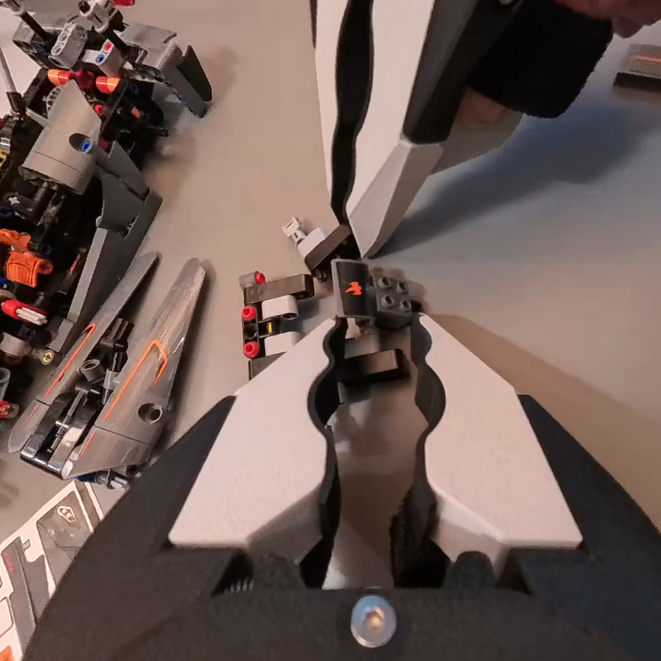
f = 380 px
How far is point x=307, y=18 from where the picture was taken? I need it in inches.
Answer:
9.1
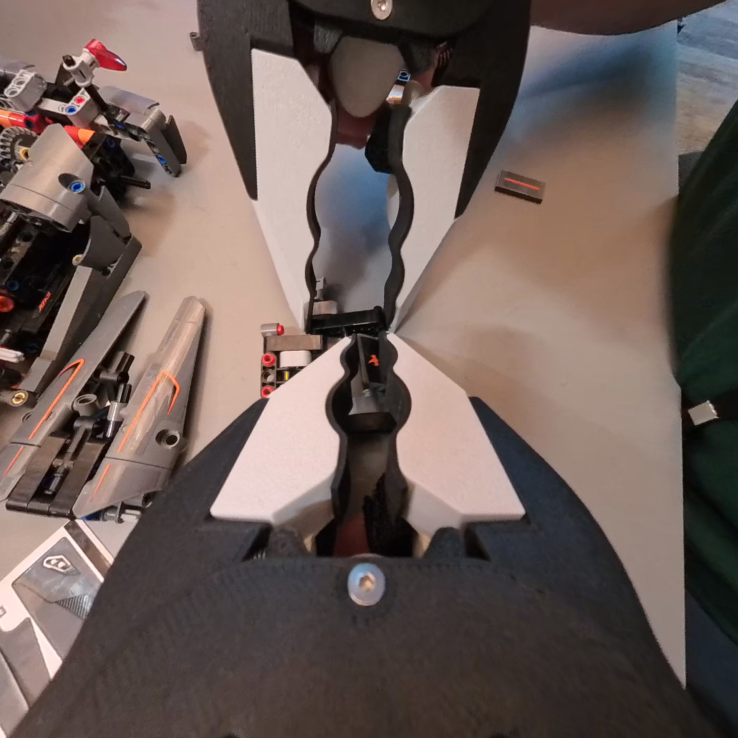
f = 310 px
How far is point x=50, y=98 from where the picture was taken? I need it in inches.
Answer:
7.1
